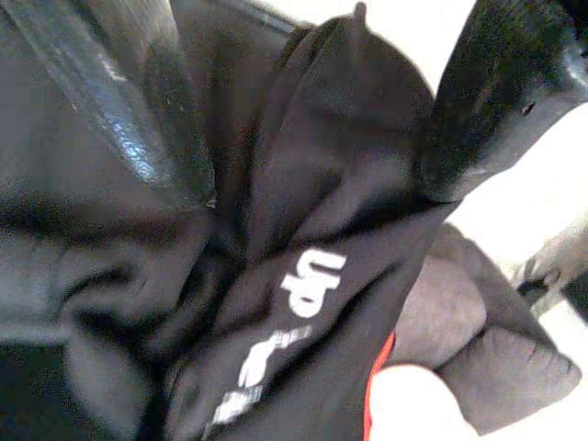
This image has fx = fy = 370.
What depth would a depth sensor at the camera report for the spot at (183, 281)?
roughly 11.0 centimetres
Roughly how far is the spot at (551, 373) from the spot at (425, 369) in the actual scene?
roughly 23.8 centimetres
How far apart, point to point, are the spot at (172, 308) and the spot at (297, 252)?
roughly 4.1 centimetres
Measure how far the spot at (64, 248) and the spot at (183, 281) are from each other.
roughly 3.4 centimetres
